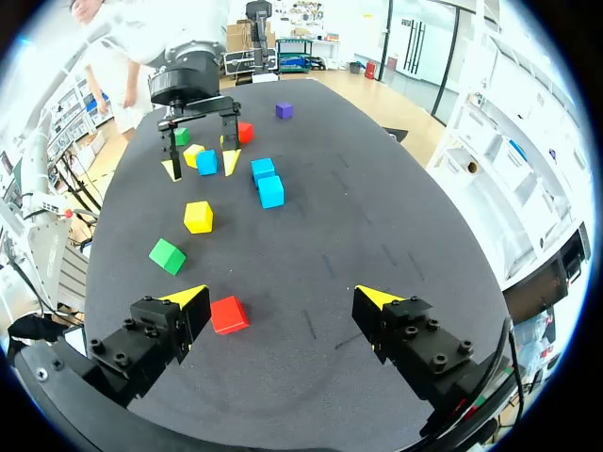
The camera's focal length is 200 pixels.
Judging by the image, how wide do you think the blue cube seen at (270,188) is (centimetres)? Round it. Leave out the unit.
3
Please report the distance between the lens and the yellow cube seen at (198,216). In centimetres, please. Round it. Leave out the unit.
23
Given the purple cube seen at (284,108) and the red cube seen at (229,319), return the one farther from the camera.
purple cube
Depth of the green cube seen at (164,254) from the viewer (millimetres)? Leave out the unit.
198
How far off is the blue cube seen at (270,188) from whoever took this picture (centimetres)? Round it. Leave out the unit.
26
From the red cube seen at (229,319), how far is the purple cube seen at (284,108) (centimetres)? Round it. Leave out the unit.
43
